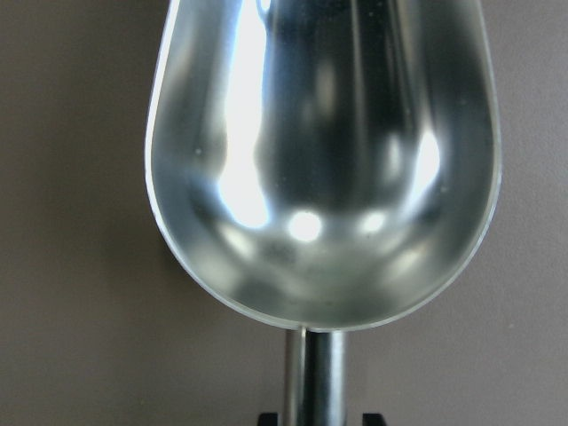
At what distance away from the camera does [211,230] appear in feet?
0.407

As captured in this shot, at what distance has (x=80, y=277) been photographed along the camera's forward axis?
0.161 metres

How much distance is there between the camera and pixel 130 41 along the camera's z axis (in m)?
0.147

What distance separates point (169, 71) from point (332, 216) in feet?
0.218

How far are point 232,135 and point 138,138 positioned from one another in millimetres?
43

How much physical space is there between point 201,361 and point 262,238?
2.80 inches

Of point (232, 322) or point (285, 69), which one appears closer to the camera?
point (285, 69)

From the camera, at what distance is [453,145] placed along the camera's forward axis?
0.396ft

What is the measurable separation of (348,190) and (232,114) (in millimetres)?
45

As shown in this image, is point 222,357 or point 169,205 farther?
point 222,357

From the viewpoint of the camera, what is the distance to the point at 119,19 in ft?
0.479

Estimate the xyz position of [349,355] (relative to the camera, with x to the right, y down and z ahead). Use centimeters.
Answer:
(2.6, 5.9, 16.9)

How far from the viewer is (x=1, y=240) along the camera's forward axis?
158 millimetres

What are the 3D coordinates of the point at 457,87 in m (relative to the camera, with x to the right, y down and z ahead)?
(0.050, -0.036, 0.119)

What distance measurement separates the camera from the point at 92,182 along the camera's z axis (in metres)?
0.155

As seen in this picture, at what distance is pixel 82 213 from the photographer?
0.516ft

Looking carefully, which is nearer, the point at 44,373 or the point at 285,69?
the point at 285,69

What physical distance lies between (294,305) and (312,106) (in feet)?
0.213

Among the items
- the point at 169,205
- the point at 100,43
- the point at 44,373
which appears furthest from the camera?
the point at 44,373

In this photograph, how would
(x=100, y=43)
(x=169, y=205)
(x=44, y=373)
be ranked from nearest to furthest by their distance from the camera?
(x=169, y=205)
(x=100, y=43)
(x=44, y=373)

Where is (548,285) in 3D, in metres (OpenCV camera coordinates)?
(0.106, 0.030, 0.166)

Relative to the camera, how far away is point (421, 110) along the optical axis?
0.404 feet

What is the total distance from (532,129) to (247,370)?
0.147 meters
